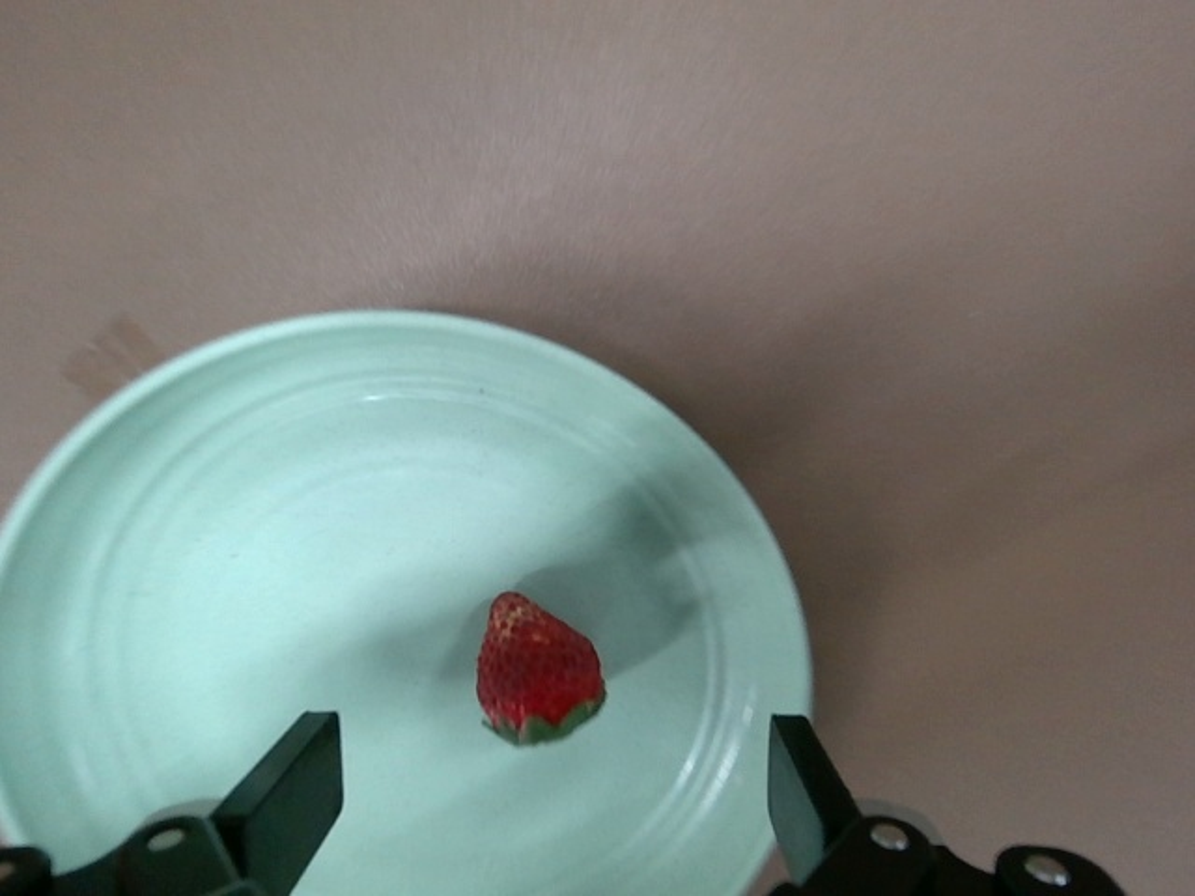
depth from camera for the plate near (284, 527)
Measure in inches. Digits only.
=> 7.1
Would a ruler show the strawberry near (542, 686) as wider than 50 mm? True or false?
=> false
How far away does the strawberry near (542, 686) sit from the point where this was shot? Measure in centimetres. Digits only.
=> 16.7
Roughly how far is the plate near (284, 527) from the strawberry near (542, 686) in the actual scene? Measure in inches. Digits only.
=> 3.0
